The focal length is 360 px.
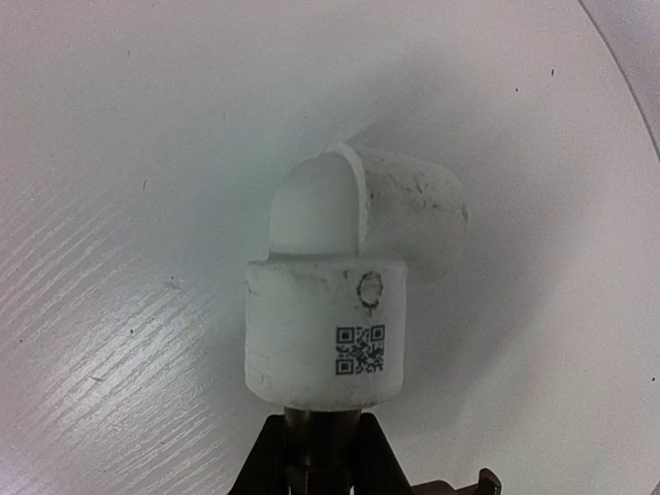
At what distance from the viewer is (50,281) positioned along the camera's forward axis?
108mm

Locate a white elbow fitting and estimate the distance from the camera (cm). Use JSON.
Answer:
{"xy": [345, 295], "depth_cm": 7.1}

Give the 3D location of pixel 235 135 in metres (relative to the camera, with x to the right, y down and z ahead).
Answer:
(-0.032, -0.042, 0.125)

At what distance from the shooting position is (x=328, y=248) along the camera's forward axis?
76 mm

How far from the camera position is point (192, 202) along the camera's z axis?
122mm

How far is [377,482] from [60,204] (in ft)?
0.449

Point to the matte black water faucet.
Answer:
(322, 426)

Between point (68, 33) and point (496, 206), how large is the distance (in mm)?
210

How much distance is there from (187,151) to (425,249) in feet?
0.298

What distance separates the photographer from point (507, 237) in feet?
0.503

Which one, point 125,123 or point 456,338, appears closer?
point 125,123

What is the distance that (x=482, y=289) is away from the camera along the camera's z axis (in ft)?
0.490

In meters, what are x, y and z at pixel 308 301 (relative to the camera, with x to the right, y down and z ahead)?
(-0.003, 0.011, 0.071)

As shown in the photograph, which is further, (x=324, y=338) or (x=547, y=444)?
(x=547, y=444)

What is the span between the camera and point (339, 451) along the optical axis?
7.4cm

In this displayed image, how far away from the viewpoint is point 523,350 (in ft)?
0.512

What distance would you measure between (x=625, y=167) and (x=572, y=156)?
2.77 inches

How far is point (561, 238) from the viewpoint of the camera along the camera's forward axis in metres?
0.163

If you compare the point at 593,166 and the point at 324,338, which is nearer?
the point at 324,338
